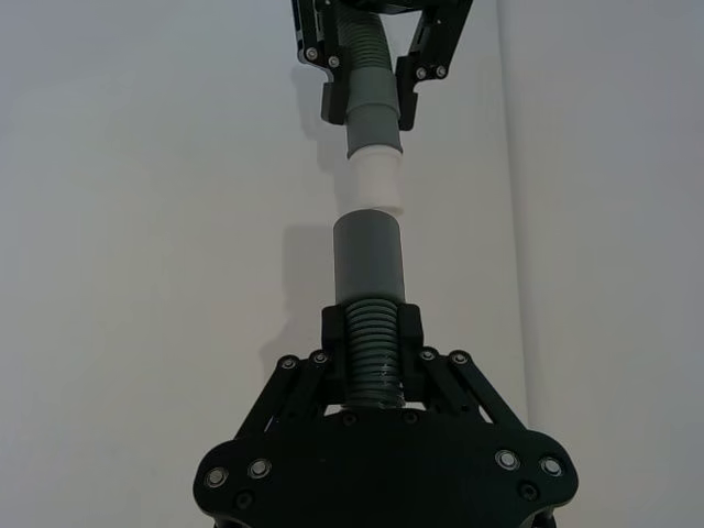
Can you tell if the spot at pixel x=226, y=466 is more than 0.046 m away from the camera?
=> yes
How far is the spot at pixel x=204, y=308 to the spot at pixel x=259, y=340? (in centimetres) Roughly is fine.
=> 3 cm
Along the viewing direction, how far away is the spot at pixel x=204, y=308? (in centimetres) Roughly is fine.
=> 23 cm
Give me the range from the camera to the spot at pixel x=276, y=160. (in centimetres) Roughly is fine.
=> 27 cm
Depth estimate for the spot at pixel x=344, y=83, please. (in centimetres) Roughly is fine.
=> 19 cm
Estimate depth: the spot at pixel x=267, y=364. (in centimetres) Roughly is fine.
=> 23 cm
